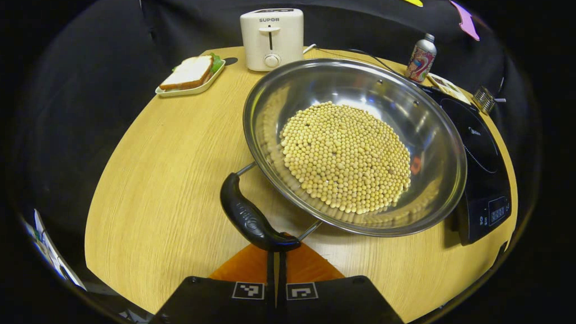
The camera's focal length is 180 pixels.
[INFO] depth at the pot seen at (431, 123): 8 inches.
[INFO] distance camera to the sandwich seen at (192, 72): 11 inches.
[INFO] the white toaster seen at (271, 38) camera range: 10 inches.
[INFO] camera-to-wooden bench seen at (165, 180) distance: 8 inches.
